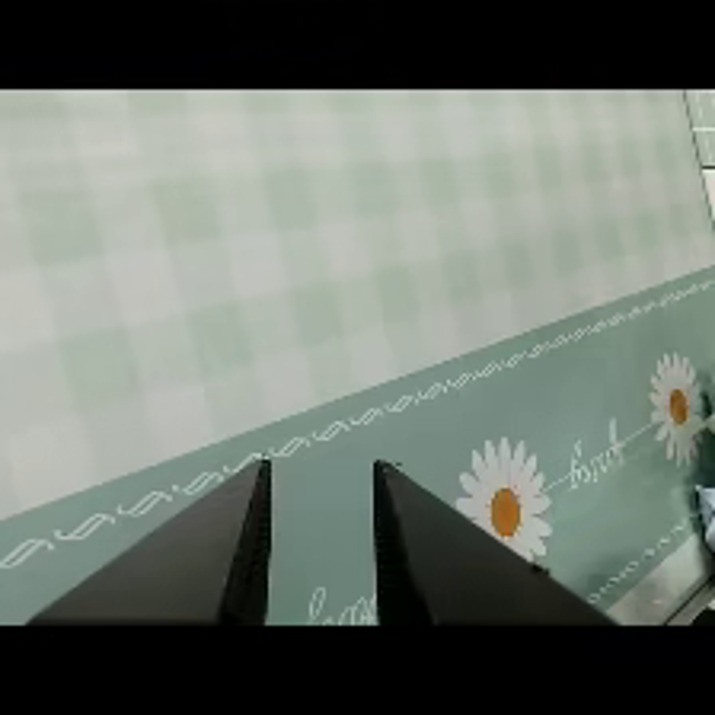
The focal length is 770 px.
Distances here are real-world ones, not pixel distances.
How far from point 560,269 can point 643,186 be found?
202mm

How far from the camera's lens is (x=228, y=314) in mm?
473

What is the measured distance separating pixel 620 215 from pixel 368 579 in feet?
1.606

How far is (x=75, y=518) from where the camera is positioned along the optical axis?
1.305 ft

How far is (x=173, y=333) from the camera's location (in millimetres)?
448

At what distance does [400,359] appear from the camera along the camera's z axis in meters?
0.562

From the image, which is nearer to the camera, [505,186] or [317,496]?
[317,496]

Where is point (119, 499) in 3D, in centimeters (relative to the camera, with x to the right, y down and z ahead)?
(-11.5, 7.0, 41.4)

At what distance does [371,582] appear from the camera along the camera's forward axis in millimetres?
517

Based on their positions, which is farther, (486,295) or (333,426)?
(486,295)

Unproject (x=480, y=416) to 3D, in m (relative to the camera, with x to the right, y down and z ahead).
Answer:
(0.117, 0.037, 0.610)

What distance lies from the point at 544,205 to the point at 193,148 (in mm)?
363

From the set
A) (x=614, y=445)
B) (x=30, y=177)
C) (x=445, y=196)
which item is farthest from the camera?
(x=614, y=445)

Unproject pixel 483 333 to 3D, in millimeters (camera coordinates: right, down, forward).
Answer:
(123, -30, 626)

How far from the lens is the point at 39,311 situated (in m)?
0.400

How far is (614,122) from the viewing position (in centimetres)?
80.4

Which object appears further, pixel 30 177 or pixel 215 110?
pixel 215 110

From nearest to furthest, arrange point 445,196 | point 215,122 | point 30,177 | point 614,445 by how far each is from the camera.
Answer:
1. point 30,177
2. point 215,122
3. point 445,196
4. point 614,445

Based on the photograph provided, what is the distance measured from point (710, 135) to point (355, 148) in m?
0.614

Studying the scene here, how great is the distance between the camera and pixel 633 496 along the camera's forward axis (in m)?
0.741

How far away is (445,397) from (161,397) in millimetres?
237

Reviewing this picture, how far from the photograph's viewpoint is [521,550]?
0.626 metres

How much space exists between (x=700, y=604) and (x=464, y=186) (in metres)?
0.491
